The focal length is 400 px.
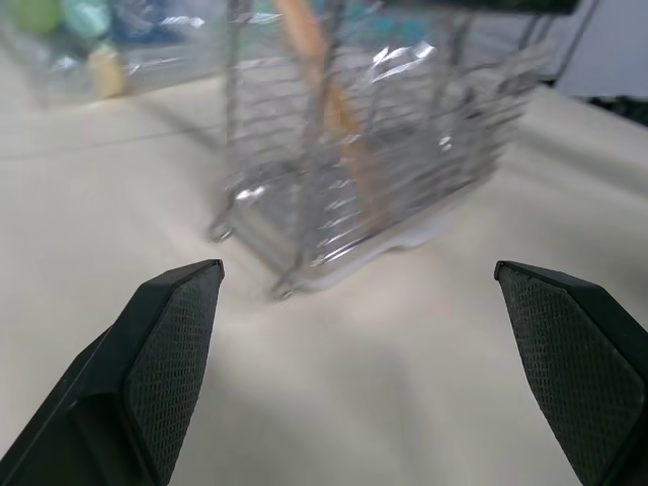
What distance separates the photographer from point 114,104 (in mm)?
332

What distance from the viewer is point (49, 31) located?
0.322m

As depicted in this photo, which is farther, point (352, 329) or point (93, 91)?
point (93, 91)

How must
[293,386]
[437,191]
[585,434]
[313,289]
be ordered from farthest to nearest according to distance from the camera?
[437,191], [313,289], [293,386], [585,434]

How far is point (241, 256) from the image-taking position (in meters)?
0.218

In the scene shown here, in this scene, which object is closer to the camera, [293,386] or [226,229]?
[293,386]

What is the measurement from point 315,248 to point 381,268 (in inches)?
1.74

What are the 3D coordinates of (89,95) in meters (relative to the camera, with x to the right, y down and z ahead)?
(-0.192, -0.122, 0.326)

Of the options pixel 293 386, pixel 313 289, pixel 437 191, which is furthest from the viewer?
pixel 437 191

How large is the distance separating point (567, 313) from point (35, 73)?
408 millimetres

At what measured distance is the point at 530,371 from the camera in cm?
8.7

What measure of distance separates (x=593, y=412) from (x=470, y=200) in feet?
0.867

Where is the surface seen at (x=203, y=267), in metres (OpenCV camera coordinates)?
(-0.028, 0.006, 0.093)

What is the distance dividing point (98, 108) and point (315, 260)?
0.237m

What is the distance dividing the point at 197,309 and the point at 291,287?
0.124 meters

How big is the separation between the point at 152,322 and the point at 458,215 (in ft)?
0.863

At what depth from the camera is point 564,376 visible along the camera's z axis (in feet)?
0.242

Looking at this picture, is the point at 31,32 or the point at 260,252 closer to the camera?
the point at 260,252

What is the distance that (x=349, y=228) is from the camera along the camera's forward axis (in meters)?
0.225

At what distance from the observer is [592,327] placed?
67 mm

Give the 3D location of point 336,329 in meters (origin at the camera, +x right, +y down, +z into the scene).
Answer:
(0.006, 0.041, 0.192)

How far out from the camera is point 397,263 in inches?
9.40

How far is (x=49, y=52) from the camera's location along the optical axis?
1.066 feet
